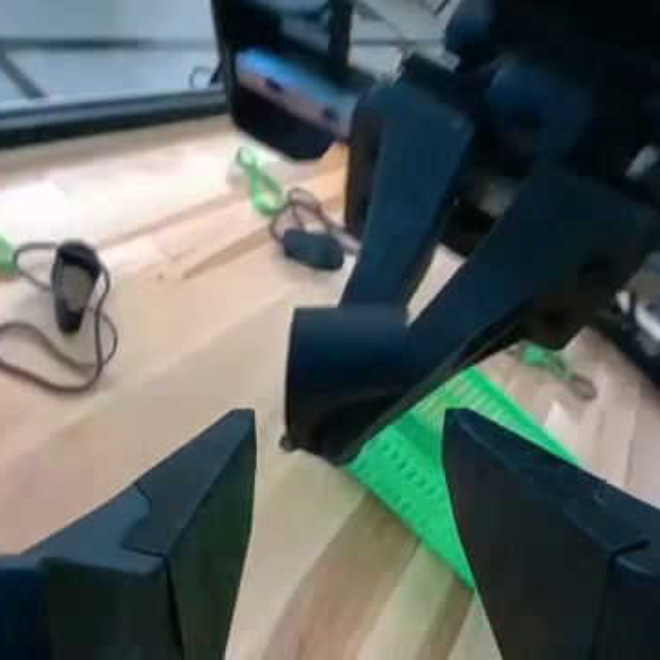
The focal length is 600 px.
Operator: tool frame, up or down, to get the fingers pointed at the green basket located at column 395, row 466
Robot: Shift down.
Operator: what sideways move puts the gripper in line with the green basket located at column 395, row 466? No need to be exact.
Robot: Probably 4 centimetres right.
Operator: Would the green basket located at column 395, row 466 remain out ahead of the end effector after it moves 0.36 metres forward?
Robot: No.
